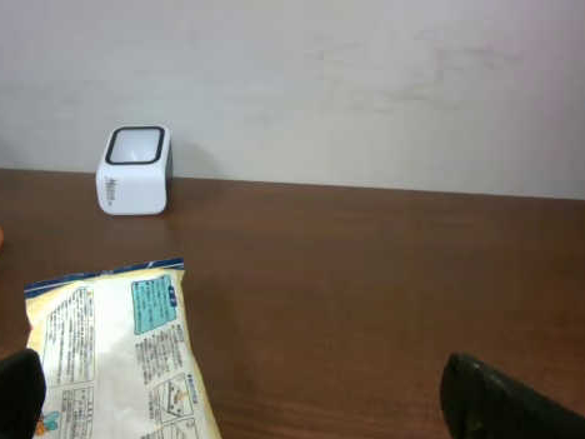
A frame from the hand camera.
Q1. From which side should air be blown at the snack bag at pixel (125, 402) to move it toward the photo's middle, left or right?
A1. Left

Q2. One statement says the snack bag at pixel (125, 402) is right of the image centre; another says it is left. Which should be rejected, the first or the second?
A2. The first

